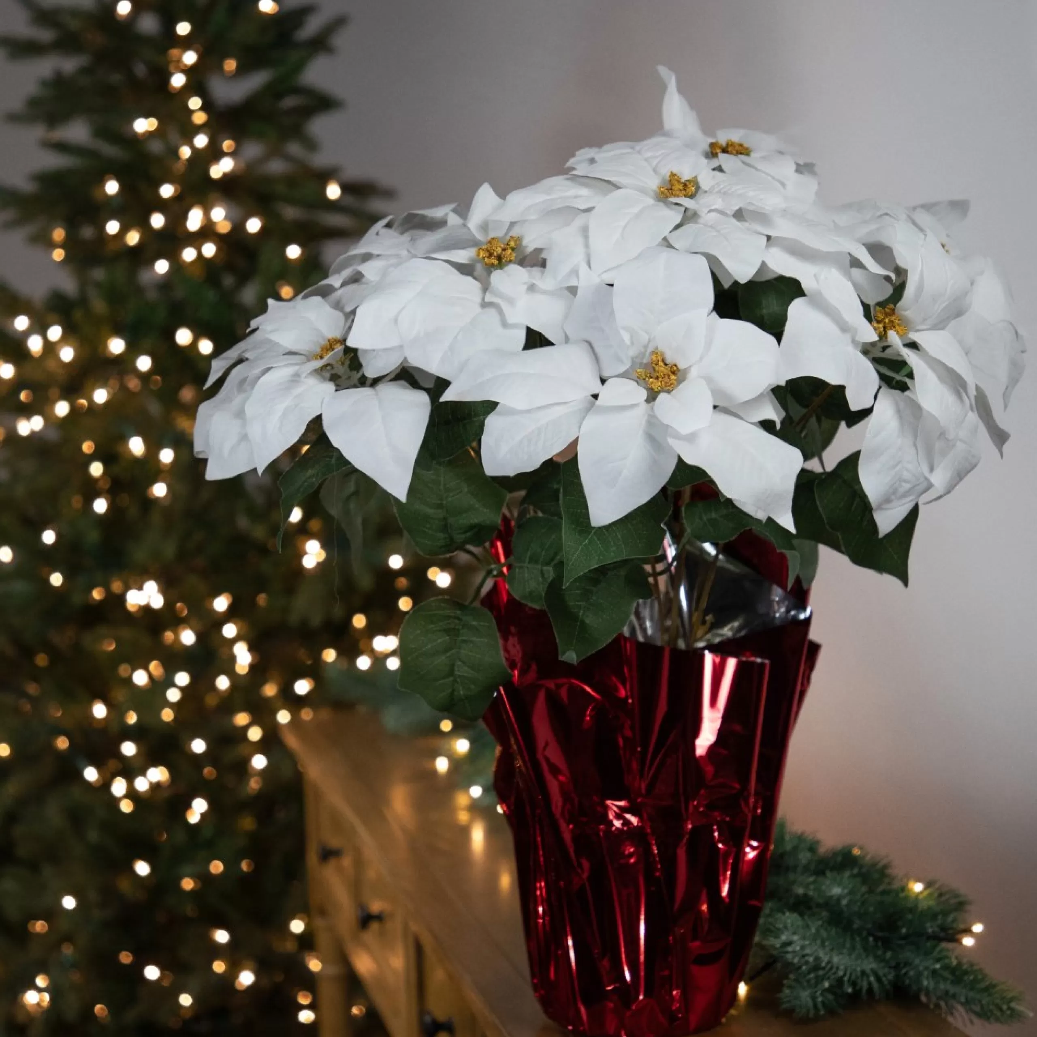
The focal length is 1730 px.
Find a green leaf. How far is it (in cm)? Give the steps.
Location: (850, 521)
Opposite edges: (801, 479), (907, 572)
Apparent span = sqrt((907 - 801)**2 + (572 - 479)**2) = 141 px
Physical span ~ 8.5 cm
Depth = focal length * physical span / apparent span = 1730 * 8.5 / 141 = 104.3 cm
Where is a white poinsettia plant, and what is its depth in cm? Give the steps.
Location: (630, 380)
Opposite edges: (195, 436), (1016, 330)
Apparent span = sqrt((1016 - 195)**2 + (436 - 330)**2) = 828 px
Physical span ~ 47.7 cm
Depth = focal length * physical span / apparent span = 1730 * 47.7 / 828 = 99.7 cm
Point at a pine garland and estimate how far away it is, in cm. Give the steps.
Location: (805, 908)
Opposite edges: (338, 685), (1028, 1012)
Apparent span = sqrt((1028 - 338)**2 + (1012 - 685)**2) = 764 px
Physical span ~ 59.3 cm
Depth = focal length * physical span / apparent span = 1730 * 59.3 / 764 = 134.3 cm
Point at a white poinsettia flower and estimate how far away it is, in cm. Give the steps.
Location: (683, 398)
Opposite edges: (661, 249), (739, 506)
Apparent span = sqrt((739 - 661)**2 + (506 - 249)**2) = 269 px
Physical span ~ 14.6 cm
Depth = focal length * physical span / apparent span = 1730 * 14.6 / 269 = 93.9 cm
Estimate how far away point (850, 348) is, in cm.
95.2
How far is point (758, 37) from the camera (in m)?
1.91
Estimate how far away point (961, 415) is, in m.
0.97
